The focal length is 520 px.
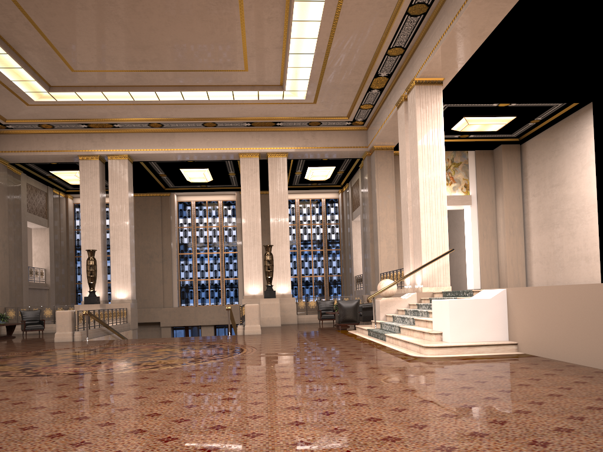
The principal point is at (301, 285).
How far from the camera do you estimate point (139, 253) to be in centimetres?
2539

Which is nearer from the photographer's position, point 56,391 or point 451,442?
point 451,442

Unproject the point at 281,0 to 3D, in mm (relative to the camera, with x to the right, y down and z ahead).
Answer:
(-431, -6232, 11330)

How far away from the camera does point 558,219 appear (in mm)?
17000

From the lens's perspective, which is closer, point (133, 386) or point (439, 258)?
point (133, 386)

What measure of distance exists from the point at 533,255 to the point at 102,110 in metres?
15.7

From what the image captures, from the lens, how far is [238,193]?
25.9 m

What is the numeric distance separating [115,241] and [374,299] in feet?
35.6

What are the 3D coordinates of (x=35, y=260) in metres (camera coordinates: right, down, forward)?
(-11.90, -1.12, 23.16)

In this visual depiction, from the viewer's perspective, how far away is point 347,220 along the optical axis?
995 inches

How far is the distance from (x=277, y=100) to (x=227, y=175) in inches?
270

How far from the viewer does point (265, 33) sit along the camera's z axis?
1270cm

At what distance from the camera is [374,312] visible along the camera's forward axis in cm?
1223

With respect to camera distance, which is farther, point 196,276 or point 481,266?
point 196,276

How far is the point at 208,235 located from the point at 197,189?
2.36 m

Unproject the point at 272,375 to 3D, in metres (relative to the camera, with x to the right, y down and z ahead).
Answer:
(-0.34, 1.08, 6.19)

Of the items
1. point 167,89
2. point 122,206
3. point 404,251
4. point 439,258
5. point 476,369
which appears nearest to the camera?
point 476,369

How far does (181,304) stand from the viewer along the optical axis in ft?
85.7

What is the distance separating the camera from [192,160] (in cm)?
1996

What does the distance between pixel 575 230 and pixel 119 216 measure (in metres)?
15.3

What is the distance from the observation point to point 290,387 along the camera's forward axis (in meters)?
5.33

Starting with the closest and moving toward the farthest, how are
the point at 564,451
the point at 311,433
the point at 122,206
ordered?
the point at 564,451, the point at 311,433, the point at 122,206

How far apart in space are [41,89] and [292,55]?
24.8ft
